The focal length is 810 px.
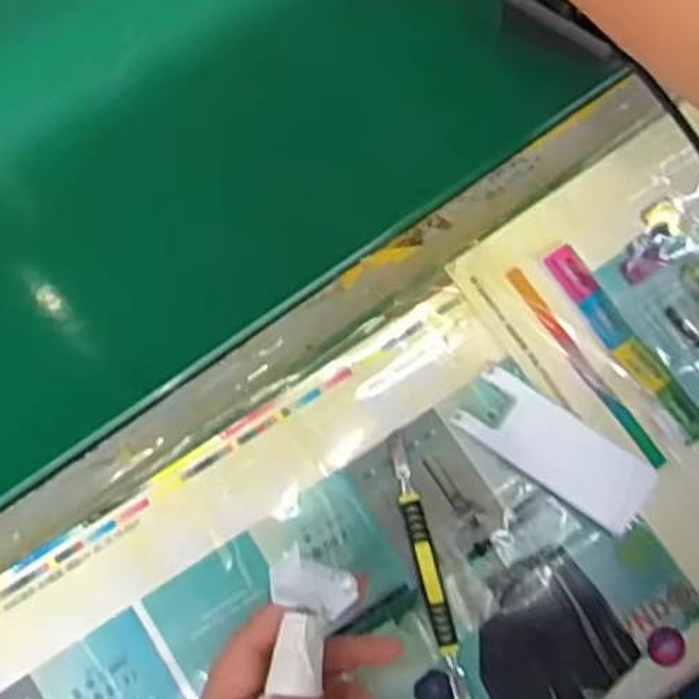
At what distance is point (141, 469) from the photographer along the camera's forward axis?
425mm

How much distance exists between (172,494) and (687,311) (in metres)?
0.293

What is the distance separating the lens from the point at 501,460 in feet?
1.388

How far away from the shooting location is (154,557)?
0.413 meters

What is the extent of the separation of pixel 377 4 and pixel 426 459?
1.004ft

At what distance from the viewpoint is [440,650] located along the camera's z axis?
1.301ft

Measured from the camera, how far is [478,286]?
44.1cm

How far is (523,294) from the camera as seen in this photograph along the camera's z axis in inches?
17.30

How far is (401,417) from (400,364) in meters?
0.028

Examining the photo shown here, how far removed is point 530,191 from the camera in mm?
456

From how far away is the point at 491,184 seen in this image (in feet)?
1.522

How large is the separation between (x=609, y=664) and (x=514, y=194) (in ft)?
0.835

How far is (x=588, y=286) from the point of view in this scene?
438mm

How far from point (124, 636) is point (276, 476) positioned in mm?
109

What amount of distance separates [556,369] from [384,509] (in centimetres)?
11.8

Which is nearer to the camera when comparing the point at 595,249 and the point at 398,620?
the point at 398,620

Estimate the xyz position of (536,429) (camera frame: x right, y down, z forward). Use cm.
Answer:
(9.6, 4.1, 41.2)

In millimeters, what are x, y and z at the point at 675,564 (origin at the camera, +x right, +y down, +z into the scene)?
(165, 109, 403)

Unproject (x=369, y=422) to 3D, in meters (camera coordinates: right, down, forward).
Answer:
(0.010, 0.039, 0.426)
